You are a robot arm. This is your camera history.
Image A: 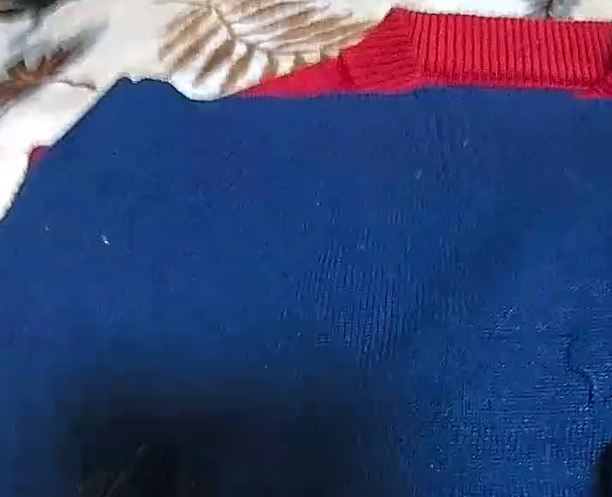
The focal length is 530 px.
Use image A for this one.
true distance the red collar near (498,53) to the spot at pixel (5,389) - 22.5cm.
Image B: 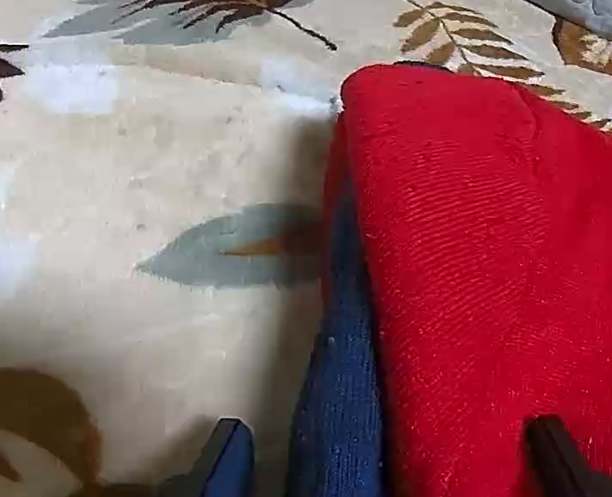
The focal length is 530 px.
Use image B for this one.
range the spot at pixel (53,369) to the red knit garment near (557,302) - 12.7cm.
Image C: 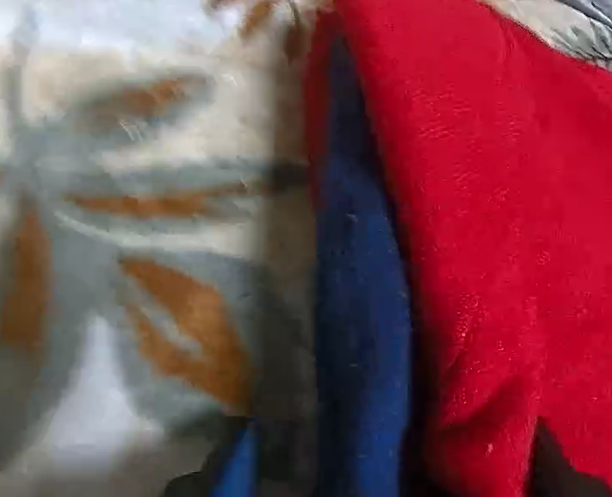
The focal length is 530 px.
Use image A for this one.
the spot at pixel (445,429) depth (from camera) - 10.0cm.
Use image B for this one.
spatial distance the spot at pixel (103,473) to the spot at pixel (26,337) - 4.2cm.
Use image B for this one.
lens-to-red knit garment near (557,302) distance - 11.7cm.
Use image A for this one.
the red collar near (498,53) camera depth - 21.3cm.
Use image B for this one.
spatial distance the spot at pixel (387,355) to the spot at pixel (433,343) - 1.0cm.
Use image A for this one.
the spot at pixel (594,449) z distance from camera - 9.2cm.
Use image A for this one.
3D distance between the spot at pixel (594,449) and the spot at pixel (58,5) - 47.1cm.
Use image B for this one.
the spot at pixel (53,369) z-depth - 12.2cm.
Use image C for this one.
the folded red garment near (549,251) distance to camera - 13.1cm.
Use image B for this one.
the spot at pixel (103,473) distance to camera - 10.9cm.
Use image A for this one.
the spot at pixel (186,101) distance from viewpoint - 20.1cm.
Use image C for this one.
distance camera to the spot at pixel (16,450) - 10.2cm.
